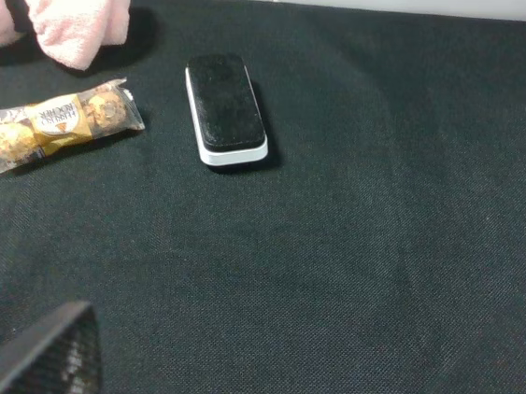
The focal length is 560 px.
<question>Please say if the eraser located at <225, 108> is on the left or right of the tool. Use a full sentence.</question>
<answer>In this image, the eraser located at <225, 108> sits on the gripper's left.</answer>
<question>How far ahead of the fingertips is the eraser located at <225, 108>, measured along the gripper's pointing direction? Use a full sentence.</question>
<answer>Projected onto the approach axis, the distance from the fingertips to the eraser located at <225, 108> comes to 395 mm.</answer>
